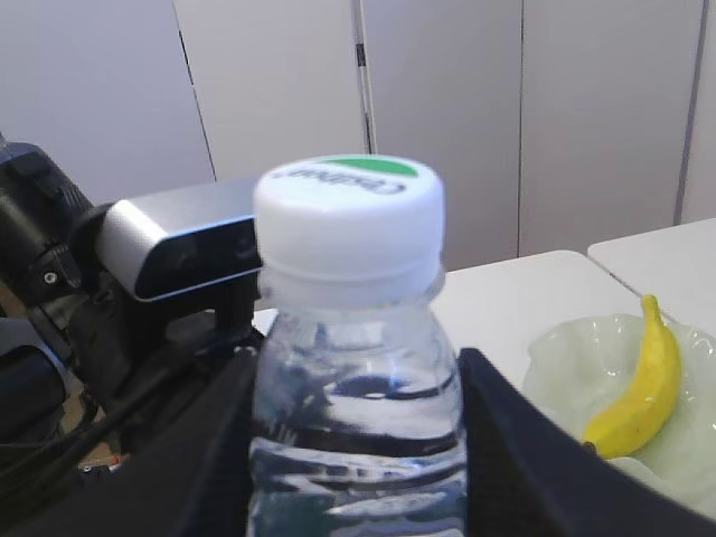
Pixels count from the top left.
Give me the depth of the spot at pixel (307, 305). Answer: 9.1cm
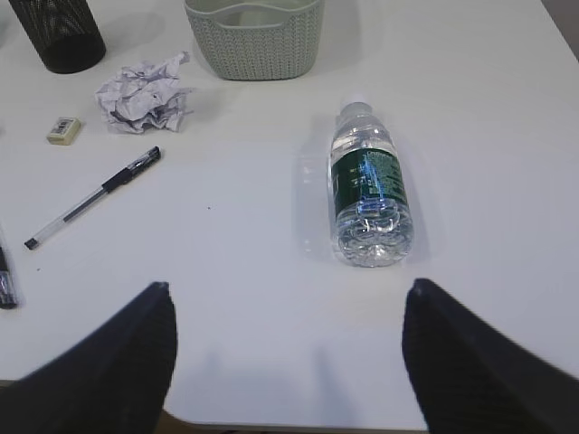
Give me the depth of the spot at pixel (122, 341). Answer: 8.7cm
